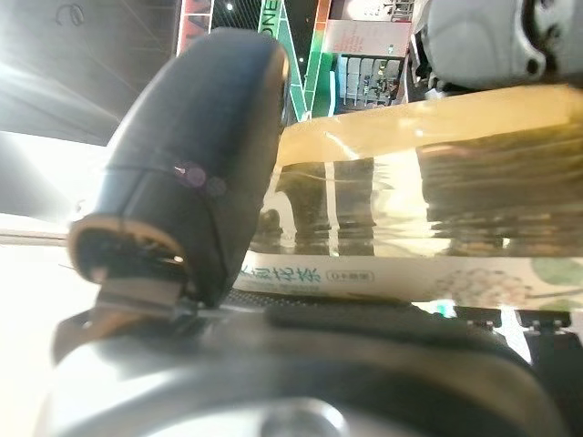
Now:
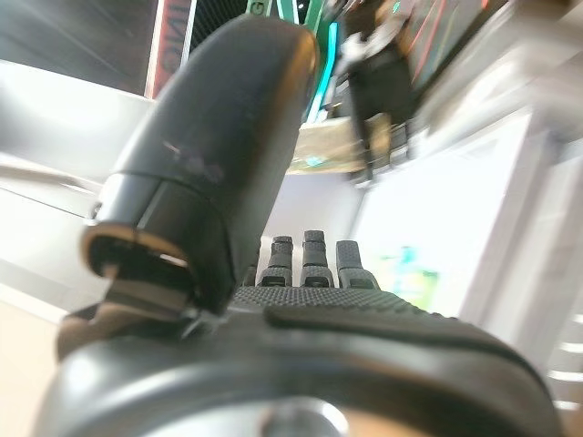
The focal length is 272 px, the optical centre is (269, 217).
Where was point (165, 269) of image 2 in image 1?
on the gripper
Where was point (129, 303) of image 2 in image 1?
on the gripper
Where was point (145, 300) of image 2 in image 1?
on the gripper
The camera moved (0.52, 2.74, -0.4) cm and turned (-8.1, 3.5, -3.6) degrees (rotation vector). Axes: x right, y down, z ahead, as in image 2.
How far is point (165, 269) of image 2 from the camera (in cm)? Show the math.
Match in image 1: it moves with the camera, so can't triangulate
Estimated depth ≈ 5.6 cm
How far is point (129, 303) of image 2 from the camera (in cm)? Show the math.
Match in image 1: it moves with the camera, so can't triangulate
Estimated depth ≈ 5.2 cm
